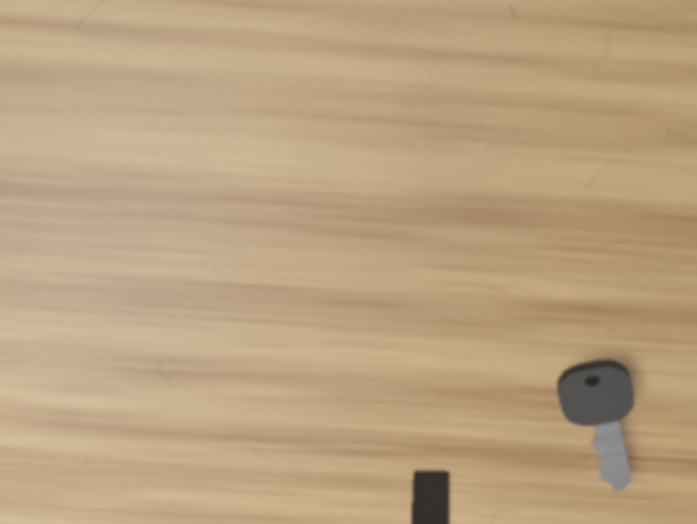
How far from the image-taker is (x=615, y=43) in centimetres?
20.7

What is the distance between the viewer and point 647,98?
0.702 feet

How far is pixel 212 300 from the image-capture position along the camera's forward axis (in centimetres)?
25.5

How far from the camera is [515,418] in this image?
0.887 feet

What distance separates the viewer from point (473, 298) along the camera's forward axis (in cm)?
24.8

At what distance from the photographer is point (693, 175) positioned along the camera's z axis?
0.733 ft

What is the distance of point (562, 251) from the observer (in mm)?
238

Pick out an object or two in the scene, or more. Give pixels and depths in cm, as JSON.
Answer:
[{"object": "key", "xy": [600, 412], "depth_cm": 26.2}]

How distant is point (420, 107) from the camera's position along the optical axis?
0.722 ft

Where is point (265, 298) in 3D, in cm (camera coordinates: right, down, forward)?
(-2.0, 0.9, 25.4)

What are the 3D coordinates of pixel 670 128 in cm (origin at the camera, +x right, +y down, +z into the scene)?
(7.3, -3.0, 21.7)
